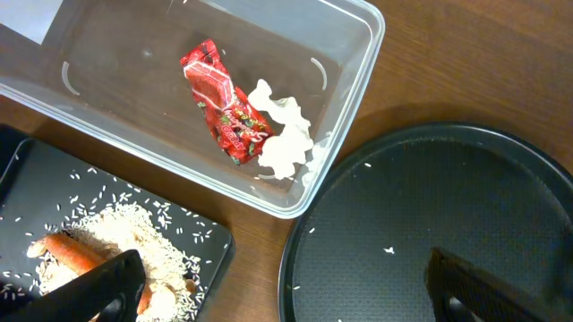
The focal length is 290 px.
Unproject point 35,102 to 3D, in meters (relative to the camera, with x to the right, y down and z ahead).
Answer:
(-0.191, -0.045, 0.219)

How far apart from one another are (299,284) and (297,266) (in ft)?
0.064

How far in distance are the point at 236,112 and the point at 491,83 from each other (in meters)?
0.297

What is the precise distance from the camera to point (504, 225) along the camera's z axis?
1.069 ft

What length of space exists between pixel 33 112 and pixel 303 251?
0.329 m

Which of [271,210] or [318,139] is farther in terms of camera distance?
[318,139]

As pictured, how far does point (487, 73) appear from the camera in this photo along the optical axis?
0.337 m

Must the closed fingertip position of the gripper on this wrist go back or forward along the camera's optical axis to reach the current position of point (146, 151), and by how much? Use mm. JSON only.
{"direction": "forward", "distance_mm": 128}

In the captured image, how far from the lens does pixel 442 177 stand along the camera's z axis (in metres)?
0.325

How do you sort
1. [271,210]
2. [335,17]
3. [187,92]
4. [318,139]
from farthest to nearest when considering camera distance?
[187,92] > [318,139] > [335,17] > [271,210]

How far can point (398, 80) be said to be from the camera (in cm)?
33.2

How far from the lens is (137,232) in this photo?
0.308 metres

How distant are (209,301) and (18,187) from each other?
0.772ft

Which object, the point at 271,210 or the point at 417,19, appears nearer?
the point at 271,210

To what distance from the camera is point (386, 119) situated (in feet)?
1.081

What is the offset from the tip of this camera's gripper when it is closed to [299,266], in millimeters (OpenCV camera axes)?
(14, 81, 220)

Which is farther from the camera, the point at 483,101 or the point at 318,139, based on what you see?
the point at 483,101

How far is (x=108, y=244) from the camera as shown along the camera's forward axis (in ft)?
1.002

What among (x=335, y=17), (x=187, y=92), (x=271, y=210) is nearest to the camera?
(x=271, y=210)

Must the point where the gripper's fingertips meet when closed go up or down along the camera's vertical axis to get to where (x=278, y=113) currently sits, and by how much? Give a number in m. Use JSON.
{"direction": "up", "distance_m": 0.083}

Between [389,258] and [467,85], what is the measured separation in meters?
0.219

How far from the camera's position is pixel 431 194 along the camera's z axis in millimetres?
324

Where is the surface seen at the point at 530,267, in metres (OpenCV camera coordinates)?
(0.275, 0.120, 0.325)

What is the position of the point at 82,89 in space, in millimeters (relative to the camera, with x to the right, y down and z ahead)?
(-224, -79, 315)

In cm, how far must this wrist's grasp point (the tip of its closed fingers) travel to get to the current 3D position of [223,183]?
14.1

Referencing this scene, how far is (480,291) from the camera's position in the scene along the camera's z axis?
70 mm

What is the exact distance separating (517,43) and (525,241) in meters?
0.230
